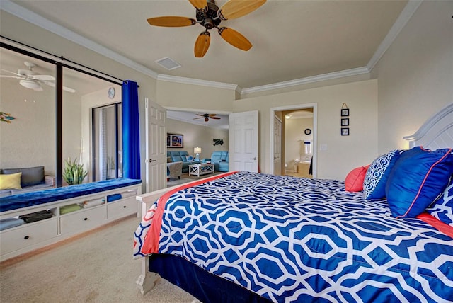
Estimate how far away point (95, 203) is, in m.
2.275
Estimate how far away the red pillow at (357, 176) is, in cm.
152.1
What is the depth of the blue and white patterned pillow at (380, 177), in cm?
125.1
